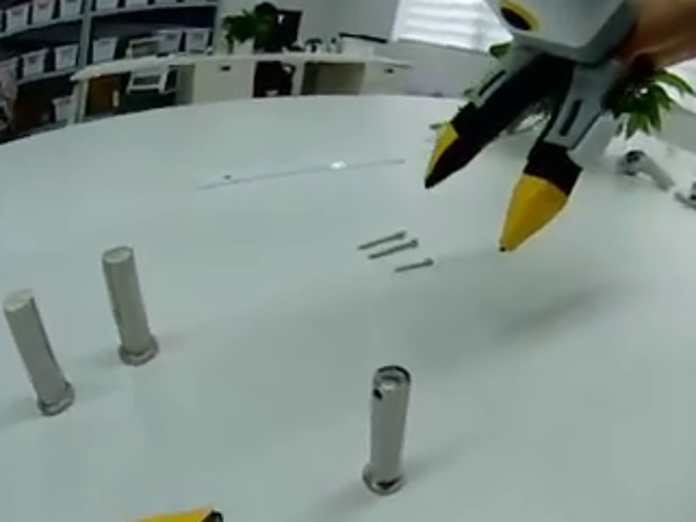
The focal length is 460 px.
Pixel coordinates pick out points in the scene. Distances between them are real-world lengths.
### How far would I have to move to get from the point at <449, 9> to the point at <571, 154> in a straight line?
Approximately 153.9 inches.

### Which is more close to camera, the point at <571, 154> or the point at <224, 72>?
The point at <571, 154>.

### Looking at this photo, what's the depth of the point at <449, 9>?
Approximately 136.6 inches.

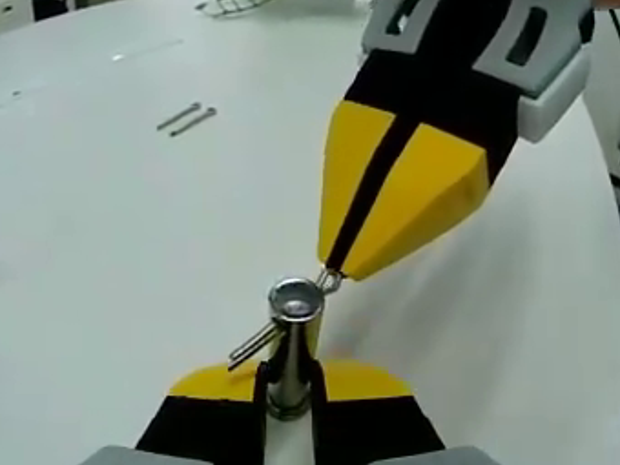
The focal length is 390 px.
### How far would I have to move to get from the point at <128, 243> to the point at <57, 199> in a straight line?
Approximately 2.8 inches.

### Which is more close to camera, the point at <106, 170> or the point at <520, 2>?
The point at <520, 2>.

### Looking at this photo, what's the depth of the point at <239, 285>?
Approximately 6.9 inches.

